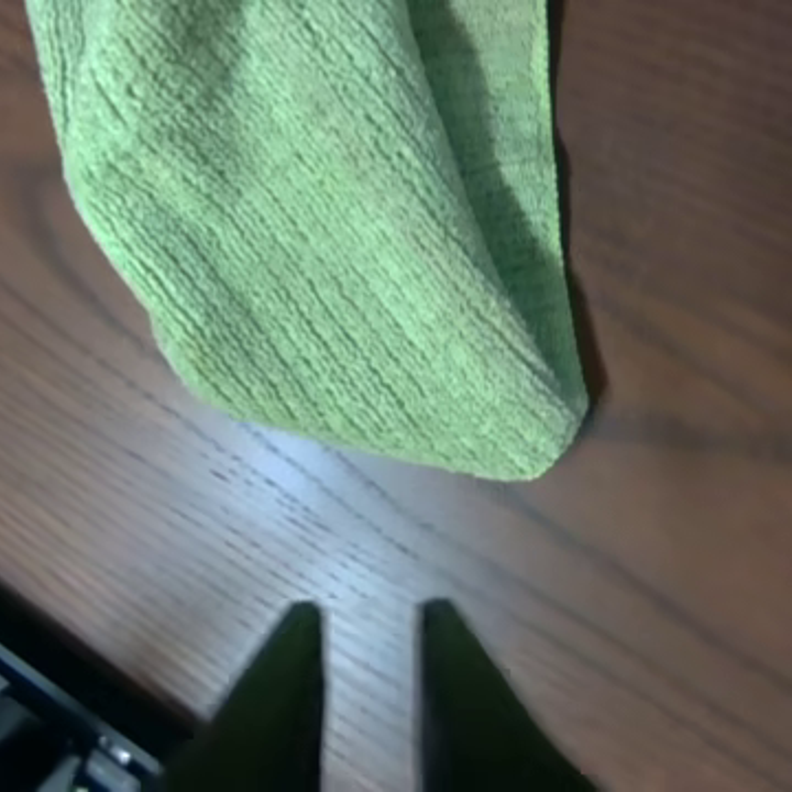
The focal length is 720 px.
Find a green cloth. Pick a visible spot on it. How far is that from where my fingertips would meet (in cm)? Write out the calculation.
Where the fingertips would meet: at (361, 655), depth ≈ 9.5 cm
Green cloth: at (309, 144), depth ≈ 20.3 cm
Ahead = object depth - fingertip depth = 20.3 - 9.5 = 10.8 cm
Right of the fingertips ≈ -1.5 cm
Down from the fingertips ≈ -10.6 cm
Total distance = √(ahead² + right² + down²) = √(10.8² + (-1.5)² + (-10.6)²) = 15.2 cm
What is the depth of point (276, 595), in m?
0.261
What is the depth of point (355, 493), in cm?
24.6
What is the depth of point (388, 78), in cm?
19.0
